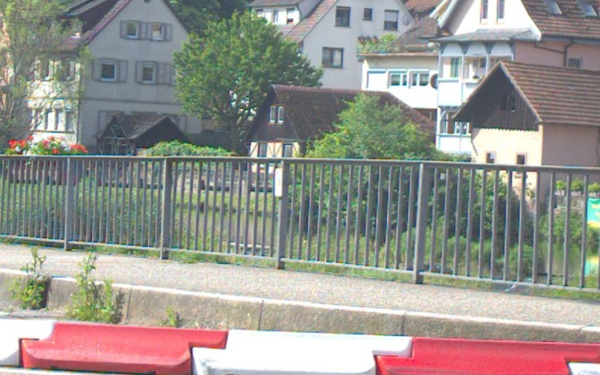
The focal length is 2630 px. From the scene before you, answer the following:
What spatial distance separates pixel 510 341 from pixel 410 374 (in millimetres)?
1635

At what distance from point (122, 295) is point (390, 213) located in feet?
9.19

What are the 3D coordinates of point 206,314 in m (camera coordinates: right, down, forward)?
(-0.60, 0.82, 17.12)

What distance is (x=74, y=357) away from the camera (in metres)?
14.4

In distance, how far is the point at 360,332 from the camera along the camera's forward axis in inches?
633

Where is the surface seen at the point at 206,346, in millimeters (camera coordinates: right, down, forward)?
(-506, 854, 14242)

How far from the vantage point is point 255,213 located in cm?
2184

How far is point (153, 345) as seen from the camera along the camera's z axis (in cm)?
1434

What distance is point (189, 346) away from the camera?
46.8 feet

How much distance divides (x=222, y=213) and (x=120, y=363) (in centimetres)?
813

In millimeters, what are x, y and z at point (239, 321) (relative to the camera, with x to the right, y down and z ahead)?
(-389, 859, 16951)

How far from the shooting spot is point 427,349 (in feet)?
45.9

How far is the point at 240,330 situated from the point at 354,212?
11.7ft

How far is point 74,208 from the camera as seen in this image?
82.7ft

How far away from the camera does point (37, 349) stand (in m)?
14.6

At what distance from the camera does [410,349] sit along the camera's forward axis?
14034 mm
